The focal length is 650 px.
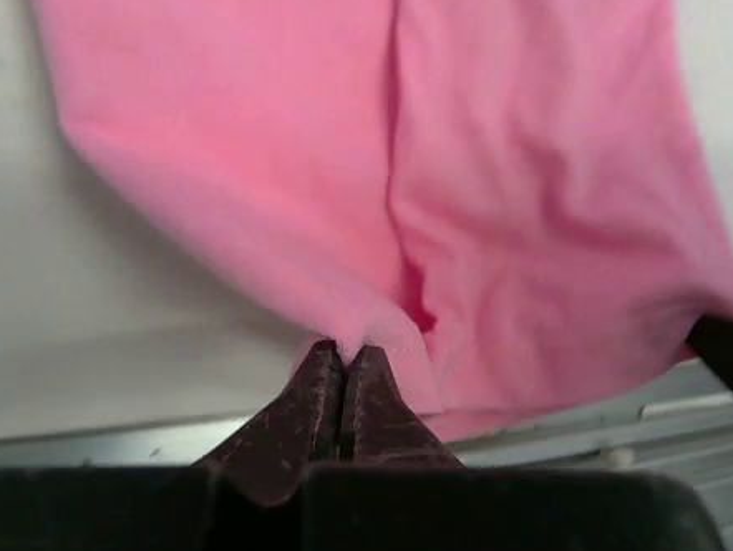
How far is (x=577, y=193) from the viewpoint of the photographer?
0.701 feet

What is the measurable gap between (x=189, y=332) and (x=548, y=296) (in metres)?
0.12

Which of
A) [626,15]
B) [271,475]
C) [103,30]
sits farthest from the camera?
[626,15]

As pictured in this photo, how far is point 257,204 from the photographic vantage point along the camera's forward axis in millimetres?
188

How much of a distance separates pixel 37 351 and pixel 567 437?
0.20 meters

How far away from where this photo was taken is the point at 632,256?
207 millimetres

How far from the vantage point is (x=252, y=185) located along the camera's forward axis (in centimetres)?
18.8

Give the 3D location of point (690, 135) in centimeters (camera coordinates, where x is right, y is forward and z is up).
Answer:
(11.7, 23.3, 5.1)

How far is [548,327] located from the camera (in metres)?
0.21

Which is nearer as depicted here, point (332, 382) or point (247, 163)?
point (332, 382)

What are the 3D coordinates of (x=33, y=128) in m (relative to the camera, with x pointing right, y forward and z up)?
(-0.087, 0.171, 0.038)

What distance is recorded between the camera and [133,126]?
0.17m

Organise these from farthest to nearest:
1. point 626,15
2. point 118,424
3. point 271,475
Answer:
point 626,15 → point 118,424 → point 271,475

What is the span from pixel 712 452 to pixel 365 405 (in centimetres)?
27.2

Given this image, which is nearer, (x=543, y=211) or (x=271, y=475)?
(x=271, y=475)

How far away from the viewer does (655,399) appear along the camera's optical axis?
0.29 meters

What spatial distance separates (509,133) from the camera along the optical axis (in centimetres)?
21.0

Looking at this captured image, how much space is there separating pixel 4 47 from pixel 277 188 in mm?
78

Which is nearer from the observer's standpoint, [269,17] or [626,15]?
[269,17]

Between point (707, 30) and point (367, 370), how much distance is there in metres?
0.21

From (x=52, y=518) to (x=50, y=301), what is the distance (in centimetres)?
16.7

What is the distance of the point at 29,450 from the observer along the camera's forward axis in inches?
7.54

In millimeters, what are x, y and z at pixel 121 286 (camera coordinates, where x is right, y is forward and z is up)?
(-71, 189, -3)
